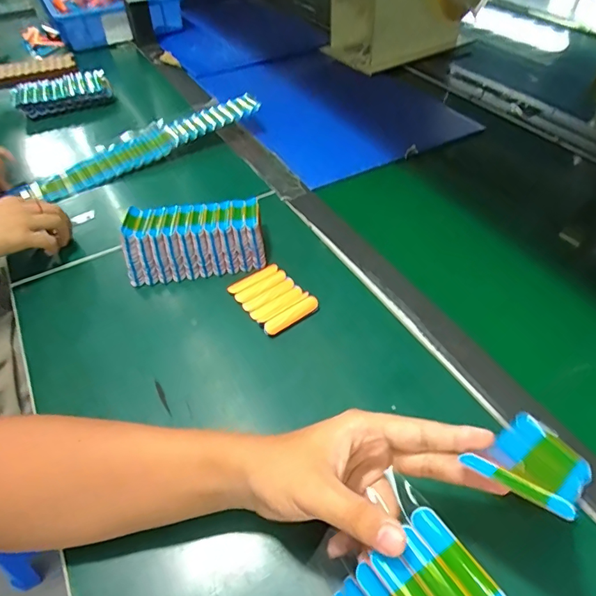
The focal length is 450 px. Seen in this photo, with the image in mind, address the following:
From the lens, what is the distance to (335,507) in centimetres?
25.8

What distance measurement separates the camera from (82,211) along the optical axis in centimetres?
62.0

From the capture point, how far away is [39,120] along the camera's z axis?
30.59 inches

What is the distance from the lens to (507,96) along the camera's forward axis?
0.829 meters

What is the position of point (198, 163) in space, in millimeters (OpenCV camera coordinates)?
(-154, -209, 703)

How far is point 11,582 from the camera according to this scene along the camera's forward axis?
0.908m

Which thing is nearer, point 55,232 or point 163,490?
point 163,490

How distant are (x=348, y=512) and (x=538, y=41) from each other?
4.218 feet

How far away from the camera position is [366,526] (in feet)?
0.820

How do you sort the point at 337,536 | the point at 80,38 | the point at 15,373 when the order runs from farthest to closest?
the point at 80,38 → the point at 15,373 → the point at 337,536

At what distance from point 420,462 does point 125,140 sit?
2.112ft

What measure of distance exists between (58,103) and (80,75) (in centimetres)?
12.9

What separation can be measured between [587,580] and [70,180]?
2.373 ft

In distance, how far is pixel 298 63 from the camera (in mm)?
929

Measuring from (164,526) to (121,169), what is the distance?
1.712ft

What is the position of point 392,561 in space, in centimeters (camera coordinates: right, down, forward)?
(5.2, 14.4, 24.8)

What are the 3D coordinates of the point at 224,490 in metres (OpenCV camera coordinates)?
(-0.049, 0.129, 0.303)

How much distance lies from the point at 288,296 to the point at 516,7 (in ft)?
4.043

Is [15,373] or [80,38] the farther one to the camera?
[80,38]

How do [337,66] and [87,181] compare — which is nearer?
[87,181]

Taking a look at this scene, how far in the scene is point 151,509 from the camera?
31.7cm

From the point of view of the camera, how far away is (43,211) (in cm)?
51.0

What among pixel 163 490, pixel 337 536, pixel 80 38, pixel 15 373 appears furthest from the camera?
pixel 80 38
